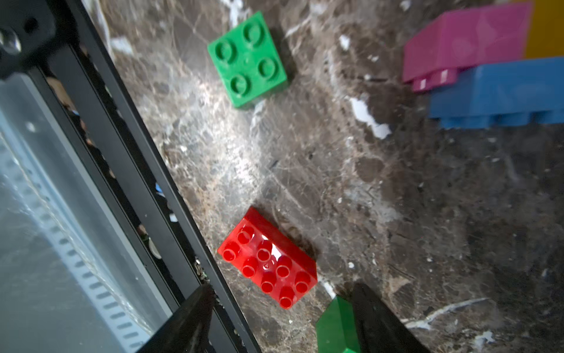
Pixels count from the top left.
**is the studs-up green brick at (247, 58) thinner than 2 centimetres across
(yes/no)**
no

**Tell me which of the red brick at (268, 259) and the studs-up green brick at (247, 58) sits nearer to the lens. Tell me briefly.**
The studs-up green brick, by the look of it.

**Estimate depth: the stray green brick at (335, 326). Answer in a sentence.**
That's 13.4 centimetres.

